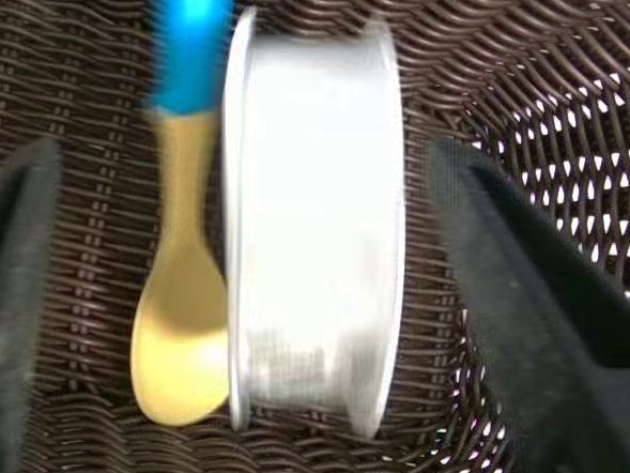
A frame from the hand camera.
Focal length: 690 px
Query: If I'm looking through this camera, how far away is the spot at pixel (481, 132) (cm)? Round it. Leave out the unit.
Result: 29
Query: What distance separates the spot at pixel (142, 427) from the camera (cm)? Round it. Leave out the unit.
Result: 22
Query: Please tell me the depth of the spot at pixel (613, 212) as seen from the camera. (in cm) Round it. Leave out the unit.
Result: 25
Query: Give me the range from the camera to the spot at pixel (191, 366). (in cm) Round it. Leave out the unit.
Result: 22
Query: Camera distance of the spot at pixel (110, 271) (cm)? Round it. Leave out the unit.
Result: 23
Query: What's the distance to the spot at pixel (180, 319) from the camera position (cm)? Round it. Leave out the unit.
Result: 22
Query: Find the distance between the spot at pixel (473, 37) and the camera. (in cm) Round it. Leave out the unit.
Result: 24
